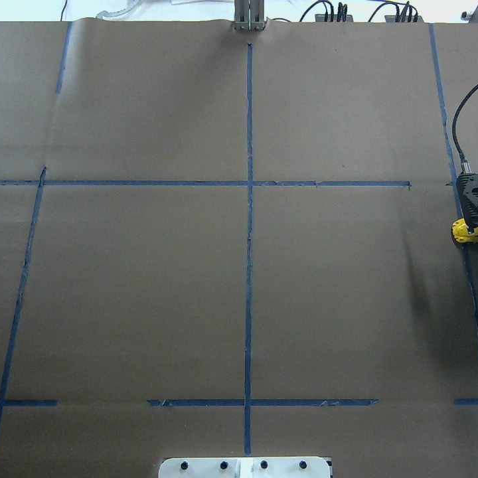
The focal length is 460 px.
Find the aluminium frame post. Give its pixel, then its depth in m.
(249, 15), 0.992 m
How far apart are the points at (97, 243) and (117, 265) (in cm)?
6.2
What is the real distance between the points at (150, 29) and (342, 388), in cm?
84.6
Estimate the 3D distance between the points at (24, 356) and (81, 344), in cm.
9.5
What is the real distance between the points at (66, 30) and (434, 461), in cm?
111.3
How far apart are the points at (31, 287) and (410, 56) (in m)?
0.90
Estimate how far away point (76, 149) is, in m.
0.92
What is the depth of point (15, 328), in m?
0.79
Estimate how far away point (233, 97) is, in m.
0.97
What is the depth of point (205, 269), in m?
0.84
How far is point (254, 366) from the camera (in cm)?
77.8
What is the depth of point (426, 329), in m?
0.80
